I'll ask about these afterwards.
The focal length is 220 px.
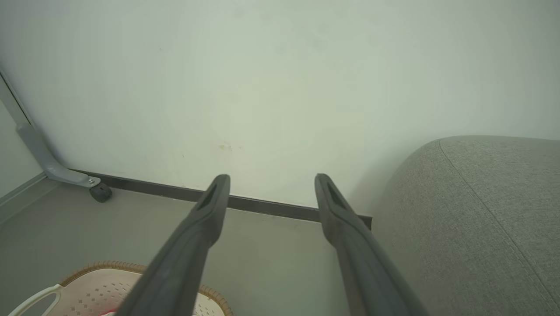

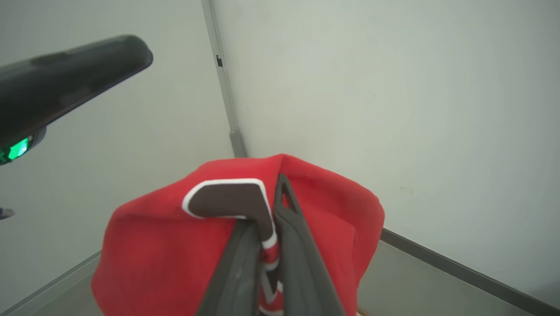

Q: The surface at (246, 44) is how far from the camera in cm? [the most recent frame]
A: Maybe 67.2 cm.
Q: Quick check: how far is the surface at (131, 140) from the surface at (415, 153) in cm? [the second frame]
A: It's about 71.0 cm.
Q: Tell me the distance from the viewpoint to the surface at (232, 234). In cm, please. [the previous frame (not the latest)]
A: The depth is 55.0 cm.
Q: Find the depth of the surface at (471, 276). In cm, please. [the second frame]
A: Somewhere near 49.1 cm.
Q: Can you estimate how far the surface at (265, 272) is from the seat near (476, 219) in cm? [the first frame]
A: Roughly 39.1 cm.
